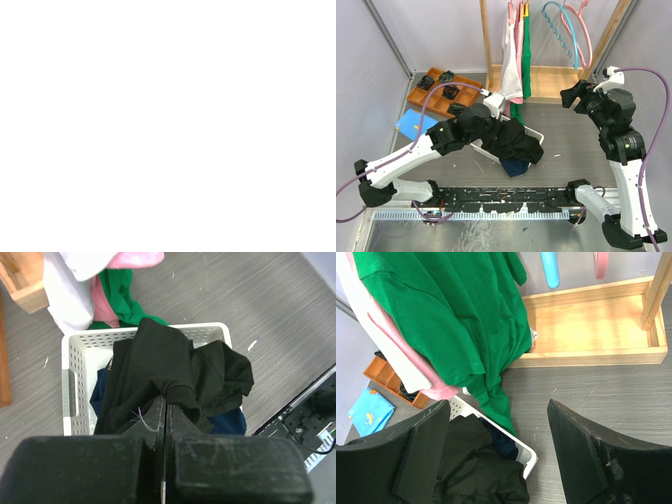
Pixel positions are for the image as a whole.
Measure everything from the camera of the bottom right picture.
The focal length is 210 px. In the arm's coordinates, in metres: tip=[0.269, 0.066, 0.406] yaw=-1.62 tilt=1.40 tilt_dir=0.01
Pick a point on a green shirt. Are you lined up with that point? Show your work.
Green shirt: at (451, 309)
Going straight down, the gripper lands at: (561, 468)
Gap right in the image: about -0.103 m
Gap up in the image: about 0.202 m
Image right, in the arm's axes = (cos(yaw), sin(yaw)) = (cos(-1.62), sin(-1.62)) = (-0.049, -0.999)
Image up, in the arm's axes = (-sin(yaw), cos(yaw)) = (0.999, -0.049)
Move = gap right * image right + gap up * image up = -0.103 * (-0.049, -0.999) + 0.202 * (0.999, -0.049) = (0.207, 0.093) m
Target = tip + move = (0.269, 0.066) + (0.207, 0.093) = (0.476, 0.159) m
Distance to move = sqrt(0.207^2 + 0.093^2) = 0.227 m
Lined up (within 0.02 m)? 0.227 >= 0.02, so no
